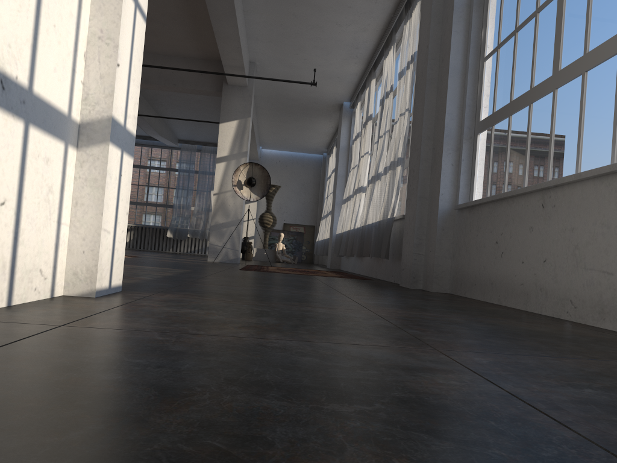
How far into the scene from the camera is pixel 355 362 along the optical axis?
4.36ft

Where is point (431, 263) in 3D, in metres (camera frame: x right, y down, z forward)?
(1.01, 0.21, 5.37)

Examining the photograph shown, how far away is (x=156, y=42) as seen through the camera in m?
9.87

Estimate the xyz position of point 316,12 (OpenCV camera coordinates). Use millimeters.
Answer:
(-226, -3518, 8136)

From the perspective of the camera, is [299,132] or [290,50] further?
[299,132]

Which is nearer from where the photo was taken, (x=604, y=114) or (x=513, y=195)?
(x=604, y=114)

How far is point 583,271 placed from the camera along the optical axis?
9.96 feet

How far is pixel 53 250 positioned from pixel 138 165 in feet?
58.5

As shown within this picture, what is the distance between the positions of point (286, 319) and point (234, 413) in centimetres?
127

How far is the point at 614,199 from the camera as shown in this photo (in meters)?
2.81

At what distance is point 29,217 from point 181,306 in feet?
2.18

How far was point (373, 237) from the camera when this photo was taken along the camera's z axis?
24.7 feet

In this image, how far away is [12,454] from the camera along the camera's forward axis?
614 mm

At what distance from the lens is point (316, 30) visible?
879 cm

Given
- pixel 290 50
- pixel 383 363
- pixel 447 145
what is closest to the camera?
pixel 383 363

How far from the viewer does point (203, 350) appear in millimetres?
1326

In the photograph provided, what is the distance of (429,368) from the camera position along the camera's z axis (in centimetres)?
133

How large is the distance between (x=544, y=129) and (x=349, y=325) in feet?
8.48

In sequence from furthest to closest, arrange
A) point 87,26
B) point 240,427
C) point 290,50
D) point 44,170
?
1. point 290,50
2. point 87,26
3. point 44,170
4. point 240,427

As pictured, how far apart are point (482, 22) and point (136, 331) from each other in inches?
194

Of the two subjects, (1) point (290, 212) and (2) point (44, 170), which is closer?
(2) point (44, 170)

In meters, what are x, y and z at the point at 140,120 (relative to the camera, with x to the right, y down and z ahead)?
(-5.07, -3.25, 14.20)

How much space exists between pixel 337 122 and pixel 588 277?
40.2 ft
